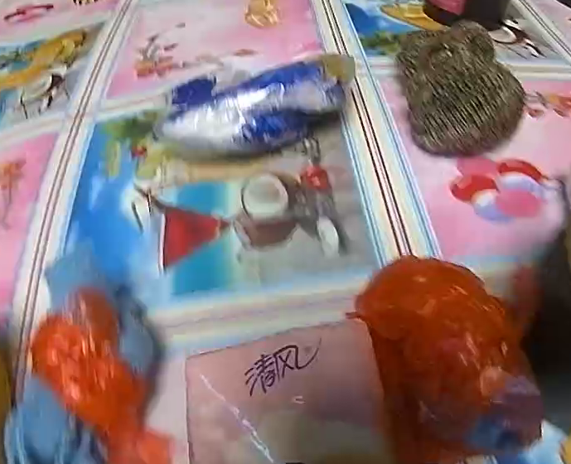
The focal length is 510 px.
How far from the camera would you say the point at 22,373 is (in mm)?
170

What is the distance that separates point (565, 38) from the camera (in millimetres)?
299

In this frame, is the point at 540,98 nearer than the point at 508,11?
Yes

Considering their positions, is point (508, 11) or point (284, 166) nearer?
point (284, 166)

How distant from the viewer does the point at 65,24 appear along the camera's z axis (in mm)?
369

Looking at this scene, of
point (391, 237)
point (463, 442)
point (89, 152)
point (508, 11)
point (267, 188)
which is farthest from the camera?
point (508, 11)

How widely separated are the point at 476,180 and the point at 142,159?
15.1 centimetres

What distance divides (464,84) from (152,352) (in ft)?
0.497

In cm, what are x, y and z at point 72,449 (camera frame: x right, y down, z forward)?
(-6.4, 5.9, 13.1)

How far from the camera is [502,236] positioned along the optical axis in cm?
18.8

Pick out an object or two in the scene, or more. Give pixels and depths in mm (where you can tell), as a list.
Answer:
- knitted scrubber [461, 90]: 191 mm
- flowered tablecloth [237, 235]: 199 mm
- pink tissue pack [270, 401]

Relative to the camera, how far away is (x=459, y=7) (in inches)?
11.37

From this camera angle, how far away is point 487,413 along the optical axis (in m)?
0.110

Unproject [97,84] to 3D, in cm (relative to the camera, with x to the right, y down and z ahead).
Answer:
(-11.5, -9.4, 29.2)

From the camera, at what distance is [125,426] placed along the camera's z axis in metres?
0.141

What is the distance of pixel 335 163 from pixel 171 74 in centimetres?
12.7

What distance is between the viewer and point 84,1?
1.288ft

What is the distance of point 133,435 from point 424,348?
93 millimetres
